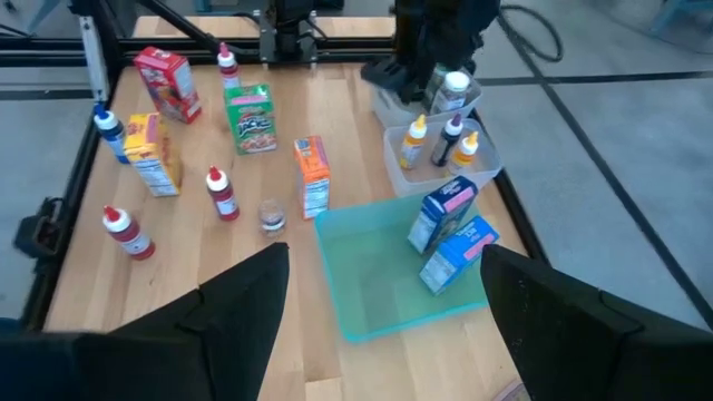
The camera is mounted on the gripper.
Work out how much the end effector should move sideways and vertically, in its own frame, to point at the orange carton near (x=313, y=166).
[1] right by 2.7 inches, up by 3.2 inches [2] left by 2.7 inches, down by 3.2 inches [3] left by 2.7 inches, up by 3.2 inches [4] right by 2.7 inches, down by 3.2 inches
2
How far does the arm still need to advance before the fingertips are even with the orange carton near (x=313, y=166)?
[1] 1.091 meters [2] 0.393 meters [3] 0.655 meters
2
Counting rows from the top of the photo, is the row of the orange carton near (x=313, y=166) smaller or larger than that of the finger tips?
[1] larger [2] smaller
2
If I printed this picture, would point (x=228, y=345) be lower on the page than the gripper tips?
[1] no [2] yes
2
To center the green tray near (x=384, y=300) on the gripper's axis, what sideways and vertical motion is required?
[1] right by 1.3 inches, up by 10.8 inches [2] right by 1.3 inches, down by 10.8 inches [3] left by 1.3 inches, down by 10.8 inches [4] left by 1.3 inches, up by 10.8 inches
2
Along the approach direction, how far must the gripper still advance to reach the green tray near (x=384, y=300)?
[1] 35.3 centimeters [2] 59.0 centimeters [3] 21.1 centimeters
1
